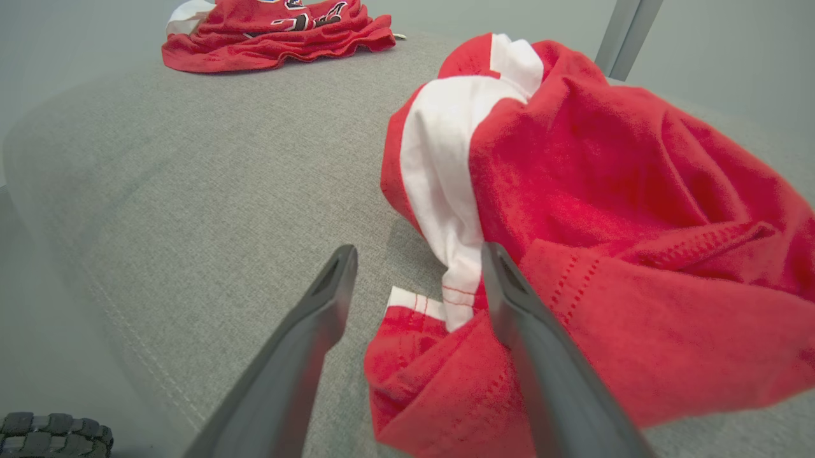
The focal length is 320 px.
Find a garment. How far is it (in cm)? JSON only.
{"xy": [253, 32], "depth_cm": 32.0}
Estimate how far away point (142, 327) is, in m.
0.16
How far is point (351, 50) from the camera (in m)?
0.34
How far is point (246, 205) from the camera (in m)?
0.20
